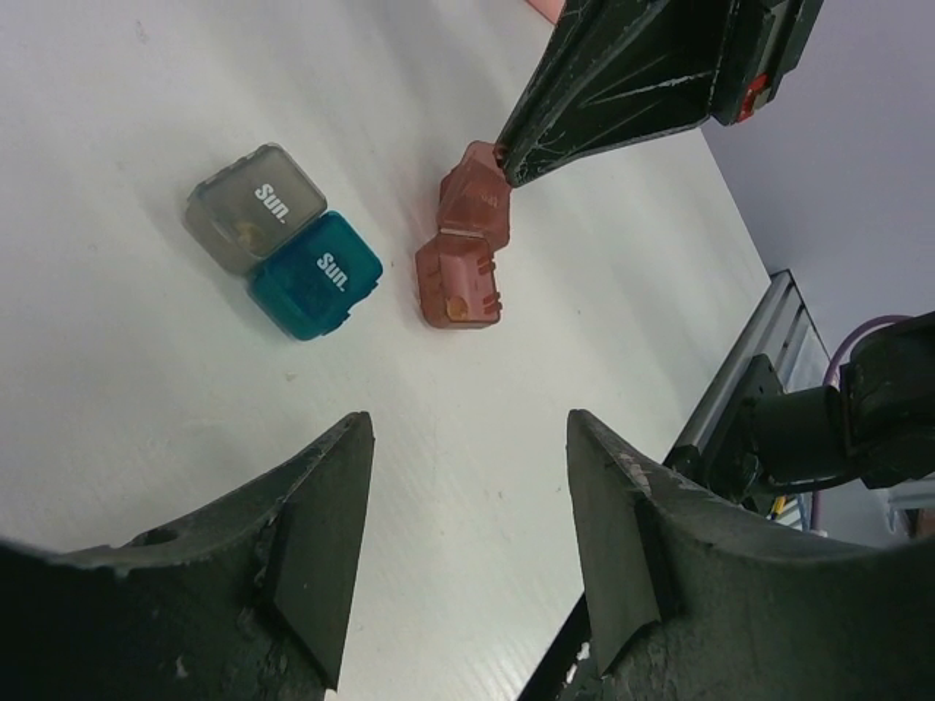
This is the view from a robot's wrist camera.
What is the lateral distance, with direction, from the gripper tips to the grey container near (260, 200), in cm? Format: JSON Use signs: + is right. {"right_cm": -6.4}
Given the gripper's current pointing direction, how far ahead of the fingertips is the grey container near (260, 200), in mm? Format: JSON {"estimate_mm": 68}
